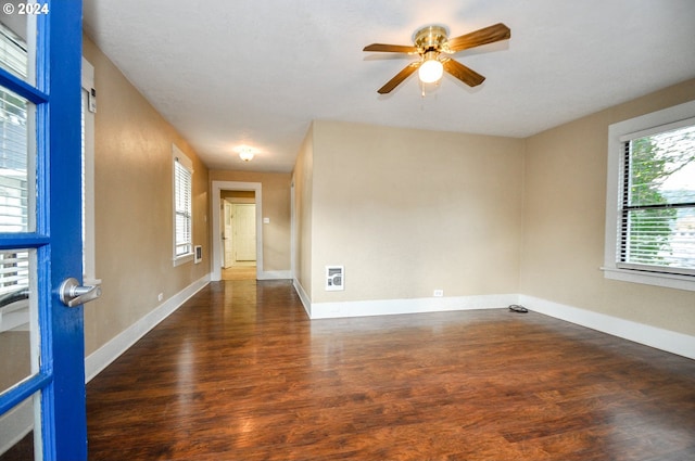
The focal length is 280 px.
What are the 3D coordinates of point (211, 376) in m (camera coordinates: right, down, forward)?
(-1.03, 1.11, 2.09)

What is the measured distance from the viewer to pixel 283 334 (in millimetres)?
2930

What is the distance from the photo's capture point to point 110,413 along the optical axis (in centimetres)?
164

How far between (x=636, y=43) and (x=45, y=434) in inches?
143

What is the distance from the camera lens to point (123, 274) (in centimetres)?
248

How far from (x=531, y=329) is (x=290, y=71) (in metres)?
3.70

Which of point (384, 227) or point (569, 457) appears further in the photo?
point (384, 227)

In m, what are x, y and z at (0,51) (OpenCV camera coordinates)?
(-0.74, -0.38, 0.58)

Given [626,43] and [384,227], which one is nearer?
[626,43]

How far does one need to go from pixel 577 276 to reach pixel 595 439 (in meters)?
2.43

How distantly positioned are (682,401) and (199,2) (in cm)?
403

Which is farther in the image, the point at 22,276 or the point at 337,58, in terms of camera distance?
the point at 337,58

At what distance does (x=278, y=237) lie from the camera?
21.5ft

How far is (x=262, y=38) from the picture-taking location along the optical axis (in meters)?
1.97

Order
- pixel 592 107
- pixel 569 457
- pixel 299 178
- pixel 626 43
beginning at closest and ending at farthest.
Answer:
pixel 569 457 → pixel 626 43 → pixel 592 107 → pixel 299 178

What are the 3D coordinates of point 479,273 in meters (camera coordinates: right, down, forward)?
(1.90, 0.63, 3.97)

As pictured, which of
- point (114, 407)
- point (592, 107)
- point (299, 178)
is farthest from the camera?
point (299, 178)

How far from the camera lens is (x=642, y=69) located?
2363 mm

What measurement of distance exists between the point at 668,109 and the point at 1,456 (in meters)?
4.66

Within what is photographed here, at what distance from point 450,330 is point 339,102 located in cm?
279

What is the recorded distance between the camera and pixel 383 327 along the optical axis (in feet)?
10.5

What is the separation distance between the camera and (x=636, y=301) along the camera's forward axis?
9.29 ft

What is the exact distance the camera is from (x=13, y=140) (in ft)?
1.99
